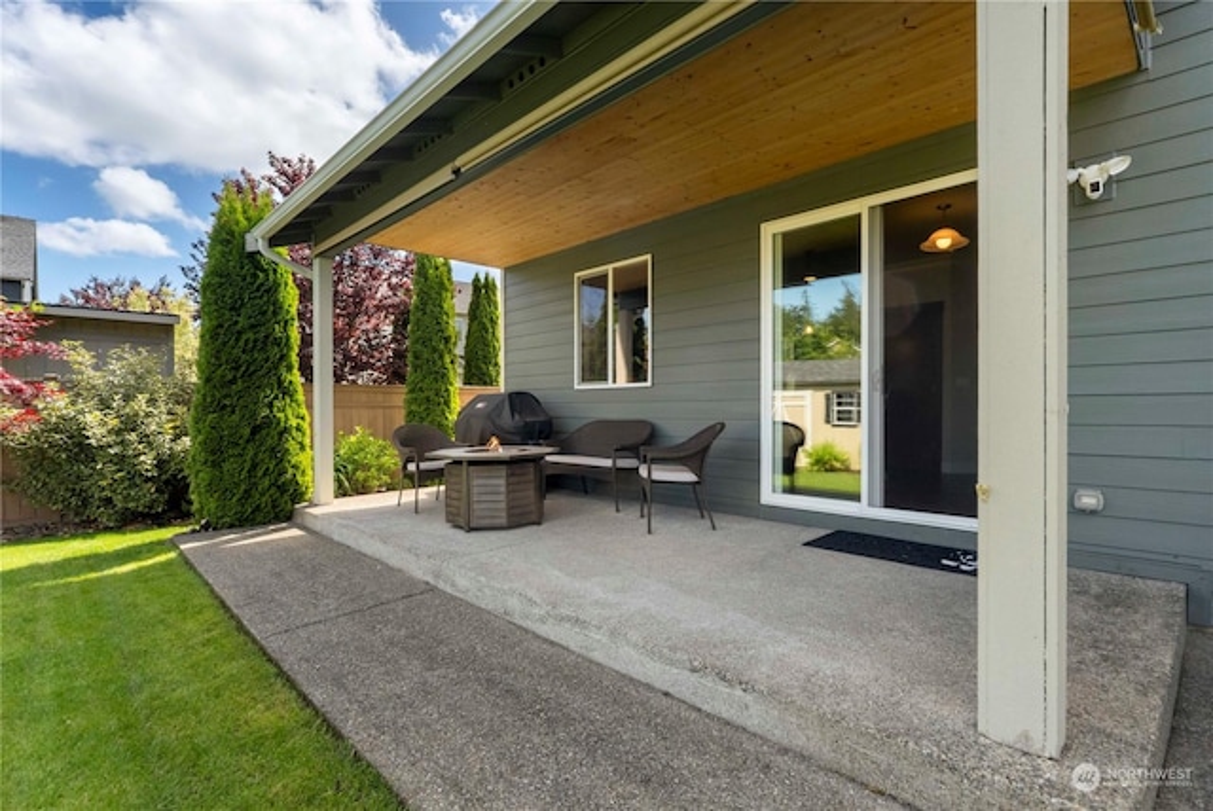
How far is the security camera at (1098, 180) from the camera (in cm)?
278.1
